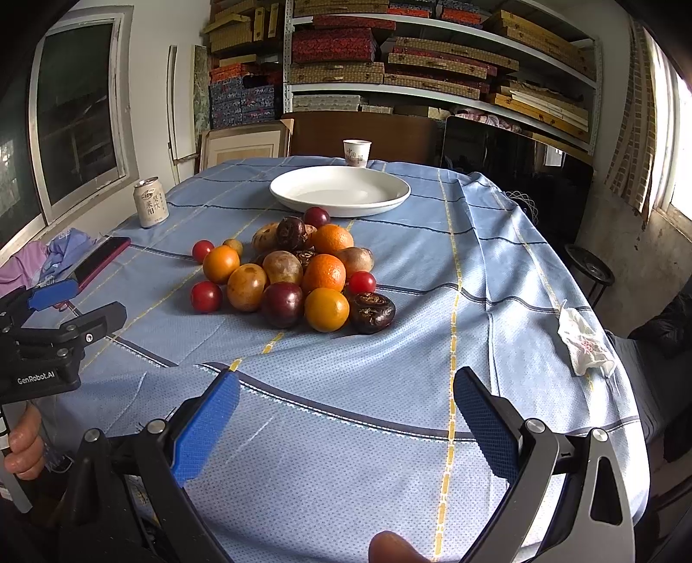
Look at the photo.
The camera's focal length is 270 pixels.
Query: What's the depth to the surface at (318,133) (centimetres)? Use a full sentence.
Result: From the viewpoint of this photo, the surface at (318,133) is 132 centimeters away.
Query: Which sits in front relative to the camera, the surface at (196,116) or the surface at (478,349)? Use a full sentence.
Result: Of the surface at (196,116) and the surface at (478,349), the shallower in depth is the surface at (478,349).
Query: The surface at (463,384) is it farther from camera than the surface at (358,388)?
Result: nope
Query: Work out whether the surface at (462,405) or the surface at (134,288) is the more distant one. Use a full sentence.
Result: When the surface at (462,405) and the surface at (134,288) are compared by camera distance, the farther is the surface at (134,288).
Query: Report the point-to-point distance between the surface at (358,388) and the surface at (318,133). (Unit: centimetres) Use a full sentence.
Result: In the real scene, the surface at (358,388) and the surface at (318,133) are separated by 153 centimeters, point to point.
